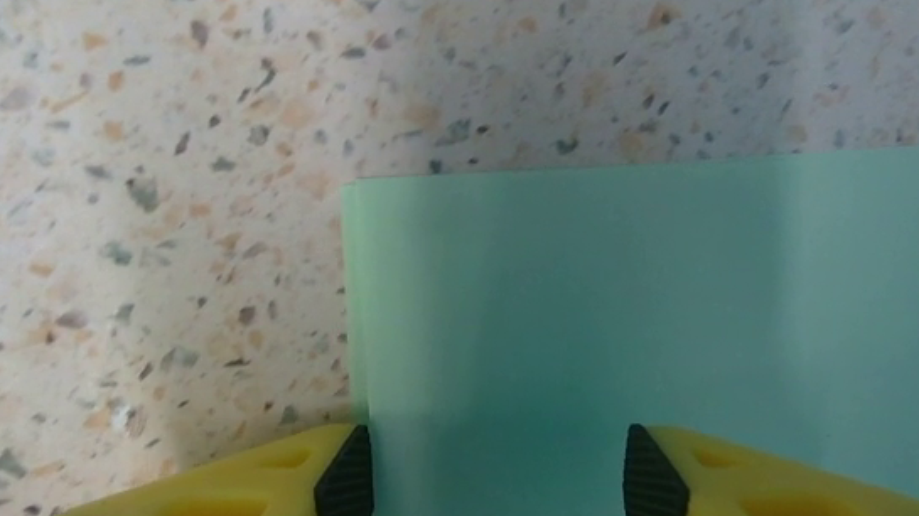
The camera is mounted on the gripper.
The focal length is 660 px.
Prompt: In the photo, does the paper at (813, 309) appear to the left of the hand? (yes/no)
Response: No

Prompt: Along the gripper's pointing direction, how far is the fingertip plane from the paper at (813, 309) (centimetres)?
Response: 3.9 cm

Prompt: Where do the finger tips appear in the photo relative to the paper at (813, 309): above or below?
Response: Below

